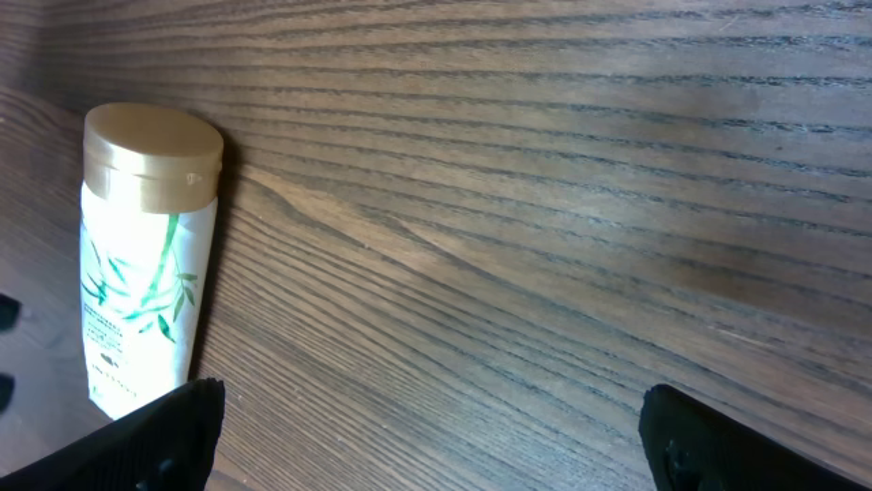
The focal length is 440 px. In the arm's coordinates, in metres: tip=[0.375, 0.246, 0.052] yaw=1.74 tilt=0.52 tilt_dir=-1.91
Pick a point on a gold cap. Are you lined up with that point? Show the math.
Gold cap: pixel (153, 147)
Spot straight below the gripper: (512, 319)
Gap right in the picture ≈ -0.137 m
Gap up in the picture ≈ 0.057 m
Picture right, in the arm's axes = (cos(yaw), sin(yaw)) = (cos(1.74), sin(1.74)) = (-0.168, 0.986)
Picture up, in the arm's axes = (-sin(yaw), cos(yaw)) = (-0.986, -0.168)
Move = gap right × picture right + gap up × picture up = -0.137 × (-0.168, 0.986) + 0.057 × (-0.986, -0.168) = (-0.033, -0.145) m
Goal = tip + move = (0.375, 0.246) + (-0.033, -0.145) = (0.342, 0.101) m
Distance to move = √((-0.033)² + (-0.145)²) = 0.149 m
Lined up (within 0.02 m)? 0.149 ≥ 0.02, so no
